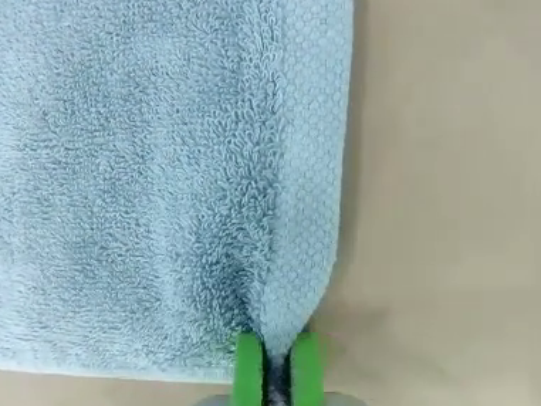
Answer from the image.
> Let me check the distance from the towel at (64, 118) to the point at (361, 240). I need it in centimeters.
9.2
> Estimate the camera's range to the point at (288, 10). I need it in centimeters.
12.7
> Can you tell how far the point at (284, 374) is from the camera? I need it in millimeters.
147
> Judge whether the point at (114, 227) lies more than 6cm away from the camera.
yes
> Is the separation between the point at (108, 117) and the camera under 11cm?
no
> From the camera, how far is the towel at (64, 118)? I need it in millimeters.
139
